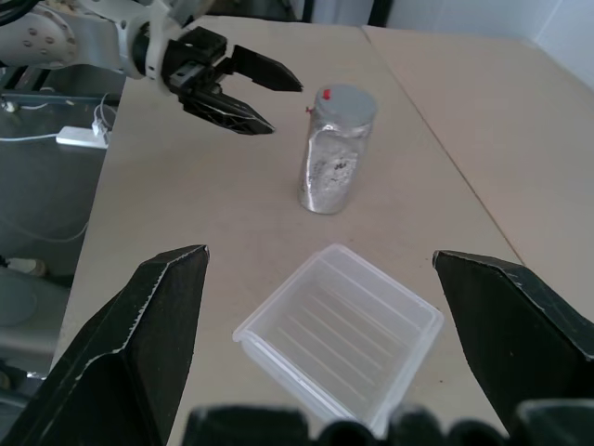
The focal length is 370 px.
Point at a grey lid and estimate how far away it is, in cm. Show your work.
Location: (341, 102)
Edges: (315, 101), (376, 108)
Size in the image = sqrt((376 - 315)^2 + (108 - 101)^2) = 61 px
Real size: about 5.0 cm
Depth = focal length * real size / size in the image = 370 * 5.0 / 61 = 30.3 cm
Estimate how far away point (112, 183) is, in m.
0.35
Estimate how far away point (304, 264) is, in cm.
30.5
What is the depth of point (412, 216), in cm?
38.4
